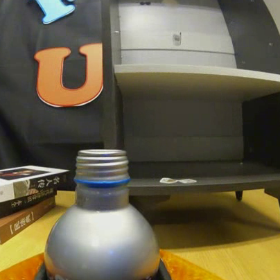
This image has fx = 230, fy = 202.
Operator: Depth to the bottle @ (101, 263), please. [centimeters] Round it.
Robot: about 8 cm
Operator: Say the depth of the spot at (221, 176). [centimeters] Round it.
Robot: about 38 cm
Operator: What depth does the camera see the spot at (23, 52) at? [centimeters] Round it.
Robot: about 78 cm
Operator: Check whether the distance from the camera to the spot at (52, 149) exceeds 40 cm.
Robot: yes
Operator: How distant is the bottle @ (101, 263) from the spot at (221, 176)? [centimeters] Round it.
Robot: about 34 cm
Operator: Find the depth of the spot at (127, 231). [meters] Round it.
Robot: about 0.10 m
